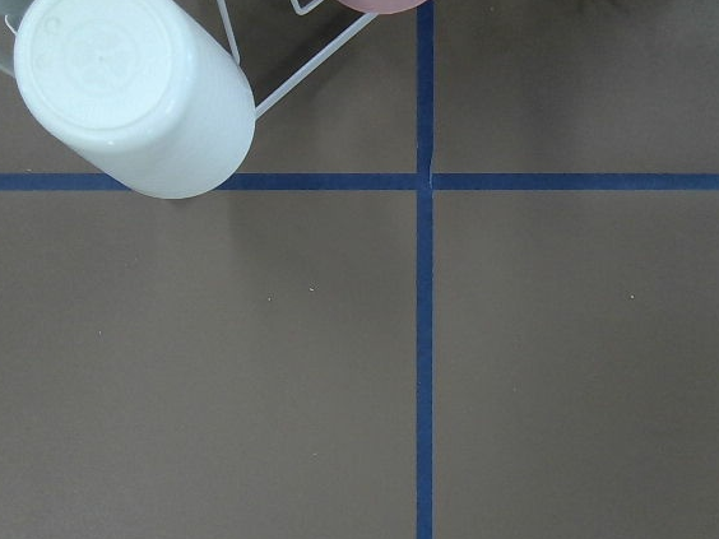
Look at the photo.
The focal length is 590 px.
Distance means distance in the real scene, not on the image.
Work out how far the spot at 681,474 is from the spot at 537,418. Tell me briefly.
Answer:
Just about 10 cm.
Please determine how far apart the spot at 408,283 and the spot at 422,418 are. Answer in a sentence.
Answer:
They're about 8 cm apart.
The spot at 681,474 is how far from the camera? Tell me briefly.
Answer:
Around 36 cm.
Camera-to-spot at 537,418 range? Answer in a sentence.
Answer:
It's 36 cm away.
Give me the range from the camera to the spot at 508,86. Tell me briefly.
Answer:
Close to 35 cm.
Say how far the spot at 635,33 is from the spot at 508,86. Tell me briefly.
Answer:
Close to 8 cm.
